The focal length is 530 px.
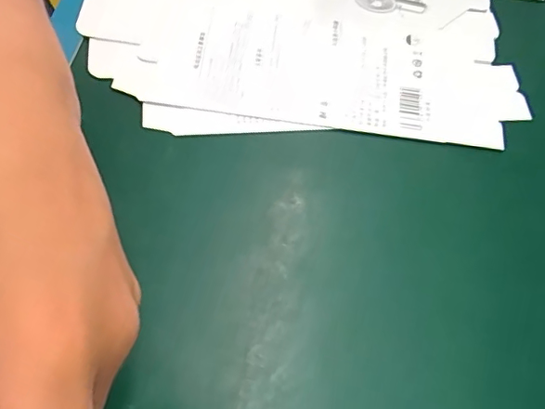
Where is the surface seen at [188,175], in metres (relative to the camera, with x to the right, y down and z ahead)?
(-0.051, -0.018, 0.320)

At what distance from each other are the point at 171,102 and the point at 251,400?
0.185 metres

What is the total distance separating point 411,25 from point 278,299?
224mm

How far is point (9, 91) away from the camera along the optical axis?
152 millimetres

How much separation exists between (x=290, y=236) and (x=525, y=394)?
0.501 feet

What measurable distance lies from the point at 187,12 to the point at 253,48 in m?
0.055

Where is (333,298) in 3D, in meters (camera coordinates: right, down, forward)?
(0.033, 0.052, 0.302)

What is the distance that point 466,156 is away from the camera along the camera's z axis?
0.349 metres

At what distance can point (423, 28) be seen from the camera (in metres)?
0.385

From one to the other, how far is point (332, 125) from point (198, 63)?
9.8cm

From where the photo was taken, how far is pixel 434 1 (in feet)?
1.301

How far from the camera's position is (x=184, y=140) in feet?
1.079

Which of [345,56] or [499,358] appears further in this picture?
[345,56]

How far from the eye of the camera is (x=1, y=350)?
0.128 m

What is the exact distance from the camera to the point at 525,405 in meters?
0.304

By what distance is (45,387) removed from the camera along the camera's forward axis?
13.0cm

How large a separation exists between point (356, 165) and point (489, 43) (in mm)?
147

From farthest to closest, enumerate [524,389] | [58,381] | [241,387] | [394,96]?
1. [394,96]
2. [524,389]
3. [241,387]
4. [58,381]

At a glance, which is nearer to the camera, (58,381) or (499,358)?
(58,381)

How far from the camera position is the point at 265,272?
0.983ft

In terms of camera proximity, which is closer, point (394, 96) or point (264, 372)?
point (264, 372)

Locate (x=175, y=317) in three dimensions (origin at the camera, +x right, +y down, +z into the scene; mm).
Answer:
(-52, 60, 285)

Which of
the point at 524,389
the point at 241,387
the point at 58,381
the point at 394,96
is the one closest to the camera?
the point at 58,381
